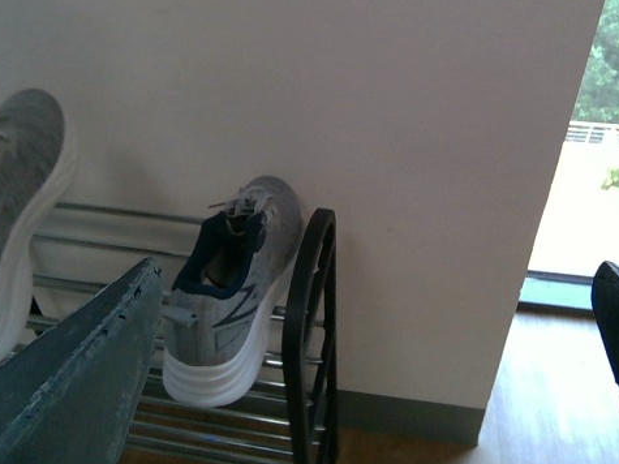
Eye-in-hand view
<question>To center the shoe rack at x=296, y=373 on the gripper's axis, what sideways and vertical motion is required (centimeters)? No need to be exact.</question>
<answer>To center the shoe rack at x=296, y=373 on the tool axis, the gripper moves 4 cm left and 33 cm down.</answer>
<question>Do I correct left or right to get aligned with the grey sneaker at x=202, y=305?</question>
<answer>Should be left.</answer>
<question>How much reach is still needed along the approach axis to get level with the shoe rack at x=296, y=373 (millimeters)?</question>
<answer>The shoe rack at x=296, y=373: 232 mm.</answer>
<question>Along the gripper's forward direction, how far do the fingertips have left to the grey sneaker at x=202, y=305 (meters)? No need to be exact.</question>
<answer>About 0.19 m along the axis.</answer>
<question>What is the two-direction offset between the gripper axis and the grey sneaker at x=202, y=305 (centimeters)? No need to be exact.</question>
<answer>Move the gripper 10 cm left and 21 cm down.</answer>
